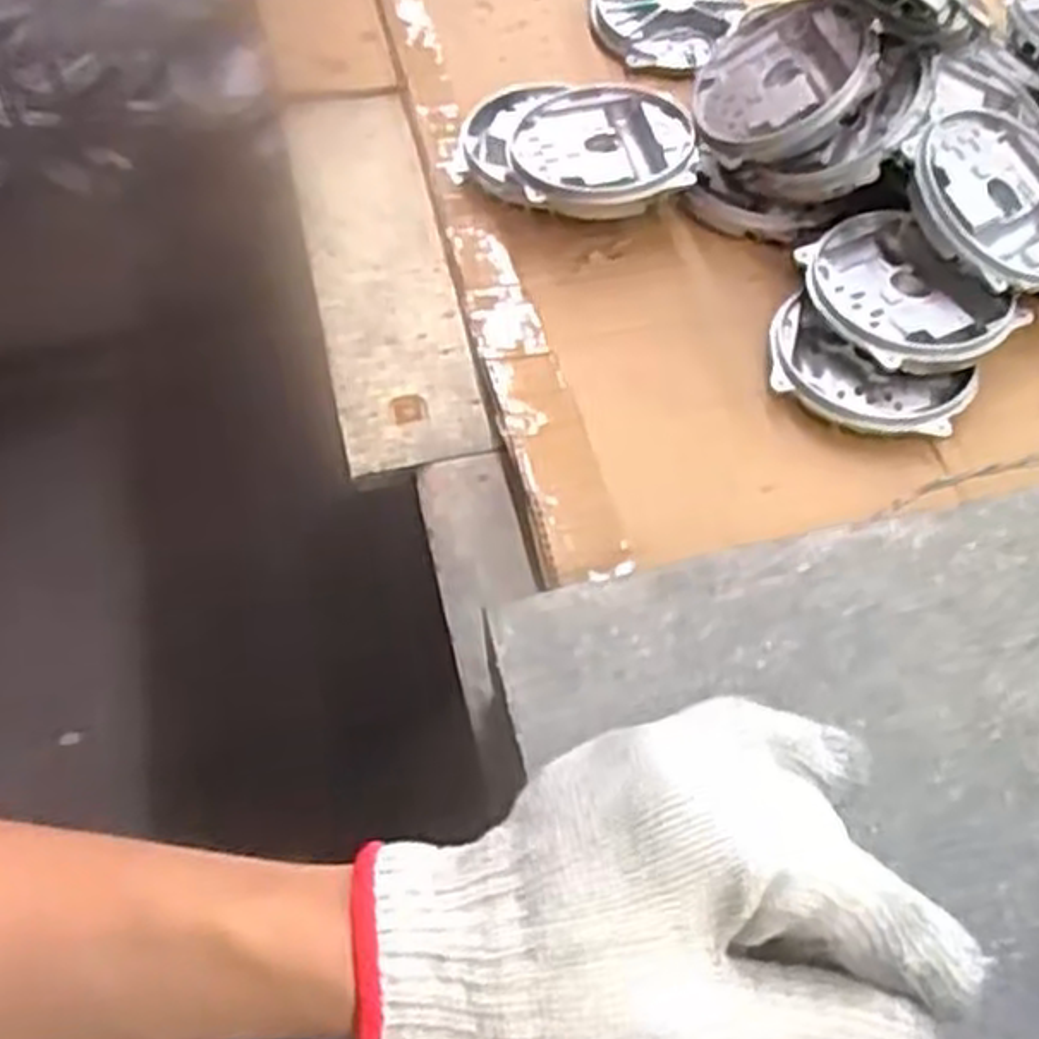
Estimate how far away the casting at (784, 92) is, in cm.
68.4
